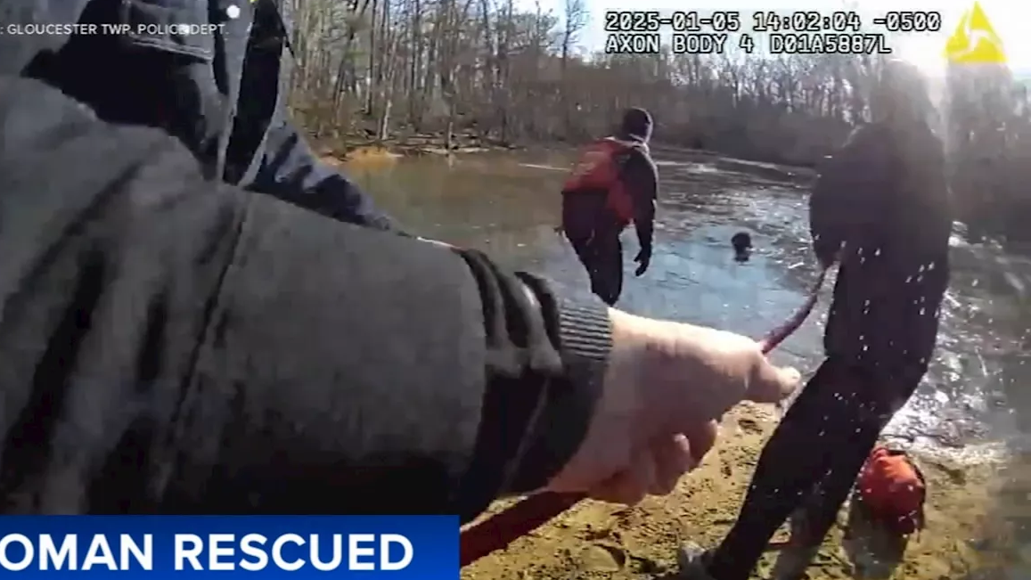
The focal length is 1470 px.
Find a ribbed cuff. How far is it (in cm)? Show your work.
Location: (565, 388)
Opposite edges: (542, 487), (583, 299)
Span in the image = √((583 − 542)² + (487 − 299)²) = 192 px
Physical span ≈ 9.0 cm
Distance = focal length × physical span / span in the image = 1470 × 9.0 / 192 = 68.9 cm
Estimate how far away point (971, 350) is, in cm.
90.8
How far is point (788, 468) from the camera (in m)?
0.923
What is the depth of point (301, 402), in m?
0.634
